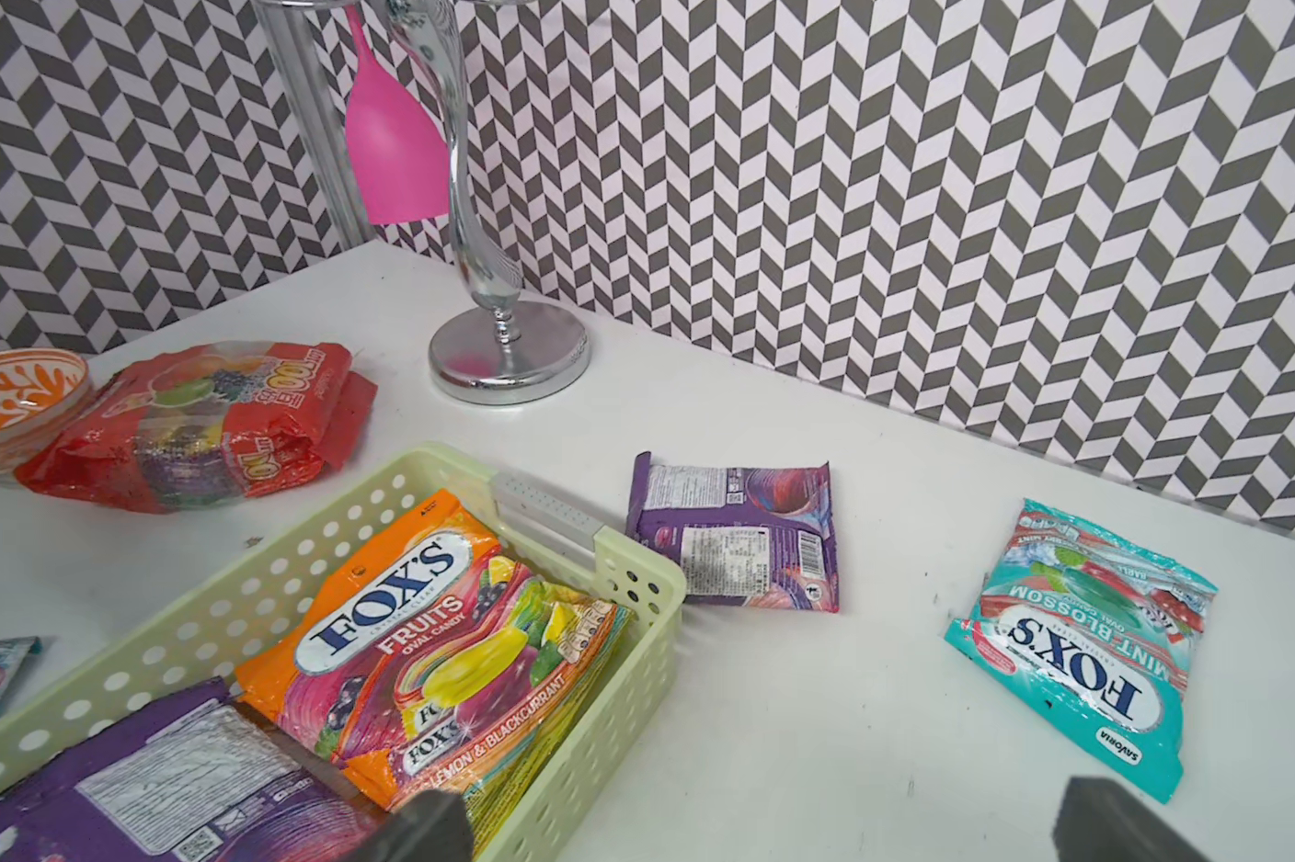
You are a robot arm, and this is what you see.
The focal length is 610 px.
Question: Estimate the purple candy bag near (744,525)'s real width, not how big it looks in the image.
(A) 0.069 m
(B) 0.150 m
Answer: B

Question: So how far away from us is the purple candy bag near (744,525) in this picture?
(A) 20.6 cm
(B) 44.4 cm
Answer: B

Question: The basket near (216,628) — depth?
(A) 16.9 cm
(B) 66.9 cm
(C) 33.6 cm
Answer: C

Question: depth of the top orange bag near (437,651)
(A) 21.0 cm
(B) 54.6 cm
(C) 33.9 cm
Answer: C

